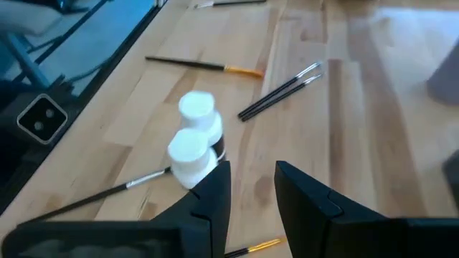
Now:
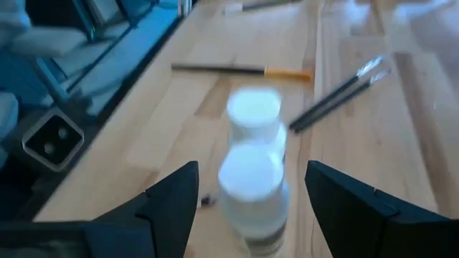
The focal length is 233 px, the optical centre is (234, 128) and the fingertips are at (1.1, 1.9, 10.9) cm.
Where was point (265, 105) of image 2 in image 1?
[203, 104]
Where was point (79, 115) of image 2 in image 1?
[62, 98]
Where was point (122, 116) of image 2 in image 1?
[100, 100]
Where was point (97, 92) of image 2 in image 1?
[77, 77]
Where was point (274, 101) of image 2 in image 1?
[210, 101]
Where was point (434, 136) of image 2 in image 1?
[341, 128]
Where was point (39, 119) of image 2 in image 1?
[29, 101]
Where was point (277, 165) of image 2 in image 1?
[205, 146]
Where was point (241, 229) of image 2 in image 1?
[185, 184]
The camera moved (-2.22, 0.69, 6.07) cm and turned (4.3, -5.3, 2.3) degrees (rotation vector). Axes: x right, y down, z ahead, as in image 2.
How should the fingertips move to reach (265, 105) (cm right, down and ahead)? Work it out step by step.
Same point in image 1: (203, 104)
Lens distortion: small
Without the rotation = (203, 104) rotated by (-4.3, 5.3, -2.3) degrees = (224, 123)
Shift in x = 224 - 265 = -41 px
Pixels from centre = 224 - 234 = -10 px
Depth = (focal length * move right - pixels from centre * move ahead) / shift = (233 * (-2.22) - (-10) * 6.07) / (-41) = (-517.26 - (-60.7)) / (-41) = -456.56 / (-41) = 11.1 cm
Right of the camera = (x - centre x) * depth / focal length = (265 - 234) * 11.1 / 233 = 1.5 cm
Down from the camera = (y - centre y) * depth / focal length = (105 - 128) * 11.1 / 233 = -1.1 cm
From the fingertips = (right, down, depth) - fingertips = (1.5, -1.1, 11.1) - (1.1, 1.9, 10.9) = (0.4, -3.0, 0.2) cm
Between the fingers? no
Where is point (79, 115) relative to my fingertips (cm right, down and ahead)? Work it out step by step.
Same point in image 1: (62, 98)
Lens distortion: small, but the shift is too small to rely on once the turn is undone
Depth by eye ≈ 24.5 cm
Right of the camera = (x - centre x) * depth / focal length = (79 - 234) * 24.5 / 233 = -16.3 cm
Down from the camera = (y - centre y) * depth / focal length = (115 - 128) * 24.5 / 233 = -1.4 cm
From the fingertips = (right, down, depth) - fingertips = (-16.3, -1.4, 24.5) - (1.1, 1.9, 10.9) = (-17.4, -3.3, 13.6) cm
Between the fingers? no
